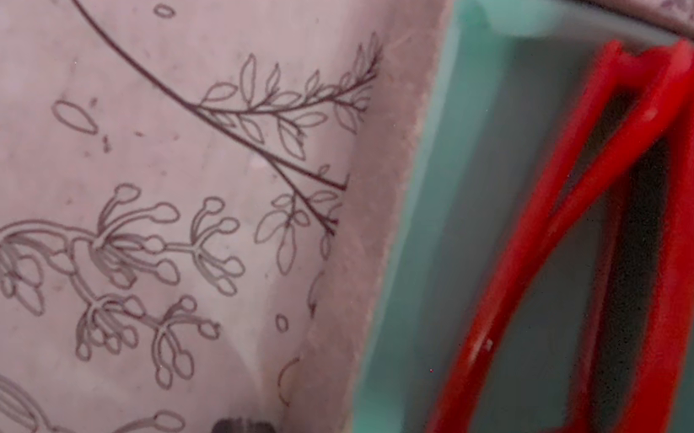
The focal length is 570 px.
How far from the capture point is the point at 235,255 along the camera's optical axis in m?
0.10

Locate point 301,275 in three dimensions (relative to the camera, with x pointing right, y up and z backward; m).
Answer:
(-0.009, -0.009, -0.102)

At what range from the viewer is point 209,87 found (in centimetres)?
8.5

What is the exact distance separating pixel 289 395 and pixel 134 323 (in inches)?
1.25

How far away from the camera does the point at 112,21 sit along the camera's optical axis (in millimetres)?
76

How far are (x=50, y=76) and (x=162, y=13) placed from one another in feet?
0.06

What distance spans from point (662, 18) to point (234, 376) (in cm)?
10.6

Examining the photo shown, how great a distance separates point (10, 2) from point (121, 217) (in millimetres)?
33

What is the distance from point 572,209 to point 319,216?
4.0 centimetres

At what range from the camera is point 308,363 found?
10.4cm

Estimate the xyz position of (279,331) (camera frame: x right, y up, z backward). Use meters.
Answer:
(-0.013, -0.018, -0.103)

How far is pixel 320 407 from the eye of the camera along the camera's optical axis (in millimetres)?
99

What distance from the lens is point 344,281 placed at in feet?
0.32

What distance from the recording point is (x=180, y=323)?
94 mm

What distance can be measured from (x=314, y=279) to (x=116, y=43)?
0.166 feet

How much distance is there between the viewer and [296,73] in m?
0.09

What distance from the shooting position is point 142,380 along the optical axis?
9.3 cm

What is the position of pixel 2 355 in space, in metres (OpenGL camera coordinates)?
(-0.052, -0.019, -0.082)
